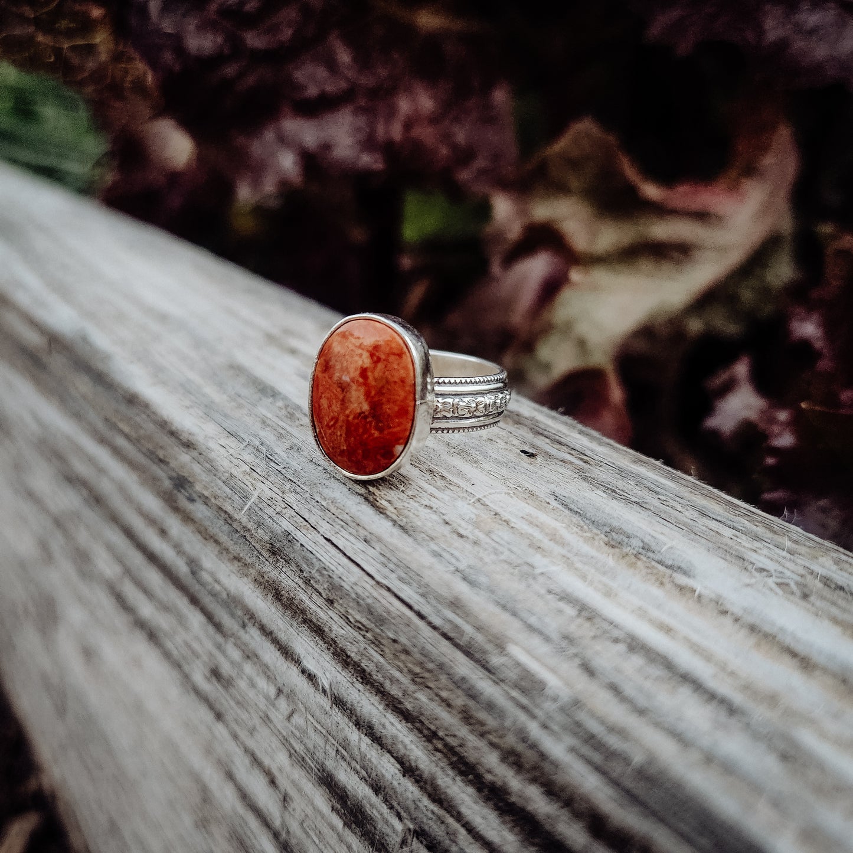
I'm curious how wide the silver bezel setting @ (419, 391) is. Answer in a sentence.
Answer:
A gripper closing on the silver bezel setting @ (419, 391) needs an opening of about 0.6 in.
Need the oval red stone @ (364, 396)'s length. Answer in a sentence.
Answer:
Measured end to end, the oval red stone @ (364, 396) is approximately 0.7 in.
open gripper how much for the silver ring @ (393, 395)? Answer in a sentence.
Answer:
The silver ring @ (393, 395) is roughly 0.9 in across.
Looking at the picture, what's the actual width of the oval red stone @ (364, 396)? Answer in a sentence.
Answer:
In reality, the oval red stone @ (364, 396) is 0.5 in wide.
